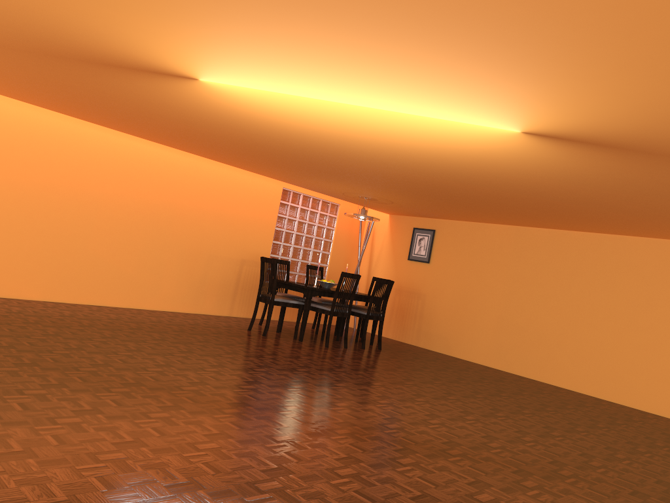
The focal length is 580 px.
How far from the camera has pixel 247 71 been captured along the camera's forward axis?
2891mm

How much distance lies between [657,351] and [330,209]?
4326 mm

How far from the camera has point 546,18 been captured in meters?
1.79

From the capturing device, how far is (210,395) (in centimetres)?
327

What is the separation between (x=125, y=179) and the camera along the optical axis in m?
5.99

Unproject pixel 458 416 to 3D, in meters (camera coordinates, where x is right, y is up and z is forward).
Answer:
(0.83, -1.11, 3.92)

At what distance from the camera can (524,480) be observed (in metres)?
2.79

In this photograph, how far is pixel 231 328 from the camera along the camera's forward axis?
6093 millimetres

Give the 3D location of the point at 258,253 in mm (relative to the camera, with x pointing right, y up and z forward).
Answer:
(-960, -29, 7304)

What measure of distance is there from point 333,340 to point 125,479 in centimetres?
472

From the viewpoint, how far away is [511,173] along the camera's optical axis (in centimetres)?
409

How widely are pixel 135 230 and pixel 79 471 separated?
4.45m

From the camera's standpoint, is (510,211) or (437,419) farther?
(510,211)

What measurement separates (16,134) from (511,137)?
4374 mm

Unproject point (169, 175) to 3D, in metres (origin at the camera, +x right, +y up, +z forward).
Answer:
(-1.81, 0.83, 6.33)

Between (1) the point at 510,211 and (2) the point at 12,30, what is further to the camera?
(1) the point at 510,211

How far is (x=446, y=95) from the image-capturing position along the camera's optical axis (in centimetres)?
269

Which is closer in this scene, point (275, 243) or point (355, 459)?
point (355, 459)

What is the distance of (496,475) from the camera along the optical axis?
9.11 feet

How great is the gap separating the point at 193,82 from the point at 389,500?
7.87 feet

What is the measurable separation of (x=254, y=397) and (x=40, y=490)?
1684 millimetres

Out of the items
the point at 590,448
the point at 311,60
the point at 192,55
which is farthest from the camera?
the point at 590,448

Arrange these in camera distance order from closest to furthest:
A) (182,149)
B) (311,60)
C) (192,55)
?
(311,60) → (192,55) → (182,149)
